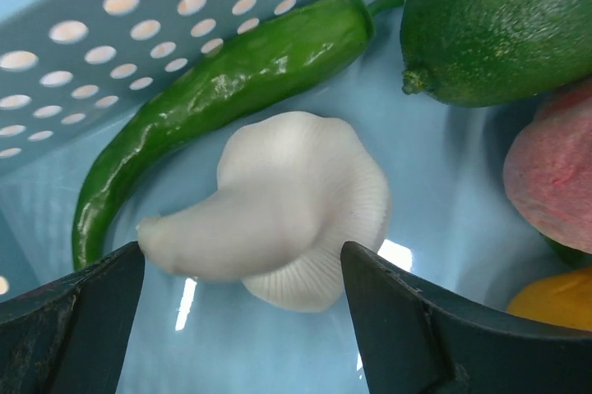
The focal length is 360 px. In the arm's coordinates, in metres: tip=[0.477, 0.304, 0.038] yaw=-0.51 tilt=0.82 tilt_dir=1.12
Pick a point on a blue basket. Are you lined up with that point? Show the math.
Blue basket: pixel (32, 75)
Going straight down, the gripper lands at: (242, 248)
Gap right in the image ≈ -0.053 m
Gap up in the image ≈ 0.055 m
Image right, in the arm's axes = (cos(yaw), sin(yaw)) = (cos(-0.51), sin(-0.51)) = (0.873, -0.488)
Image up, in the arm's axes = (-sin(yaw), cos(yaw)) = (0.488, 0.873)
Move = gap right × image right + gap up × image up = -0.053 × (0.873, -0.488) + 0.055 × (0.488, 0.873) = (-0.019, 0.074) m
Goal = tip + move = (0.477, 0.304) + (-0.019, 0.074) = (0.458, 0.378) m
Distance to move = √((-0.019)² + 0.074²) = 0.076 m
Lined up (within 0.02 m)? 0.076 ≥ 0.02, so no
